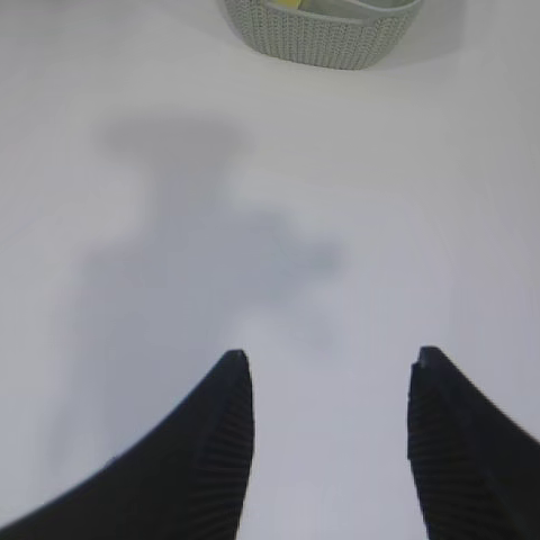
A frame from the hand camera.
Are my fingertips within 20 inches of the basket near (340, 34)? yes
